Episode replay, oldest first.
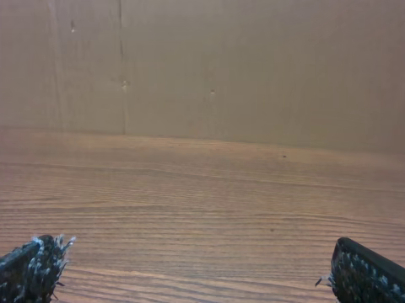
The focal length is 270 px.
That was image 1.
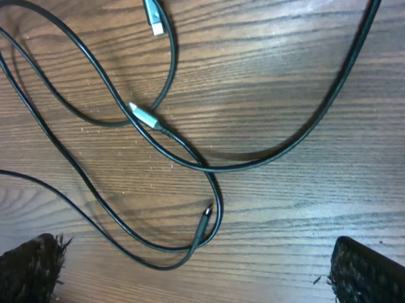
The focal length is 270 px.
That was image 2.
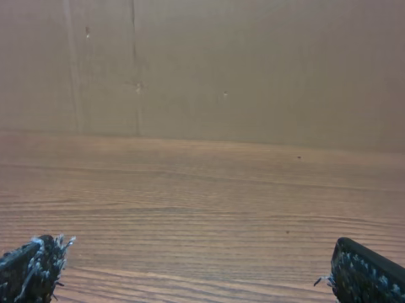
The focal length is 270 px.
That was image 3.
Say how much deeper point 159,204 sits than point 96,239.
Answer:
7.2 centimeters.
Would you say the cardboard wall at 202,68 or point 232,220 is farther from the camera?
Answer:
The cardboard wall at 202,68.
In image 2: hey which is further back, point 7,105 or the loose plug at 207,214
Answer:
Point 7,105.
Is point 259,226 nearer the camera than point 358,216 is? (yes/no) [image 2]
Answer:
No.
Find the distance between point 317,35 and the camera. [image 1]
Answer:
54.5 centimeters.
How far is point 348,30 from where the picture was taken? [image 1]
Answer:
53.9 centimeters.
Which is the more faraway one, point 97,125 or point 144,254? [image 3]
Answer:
Point 97,125.
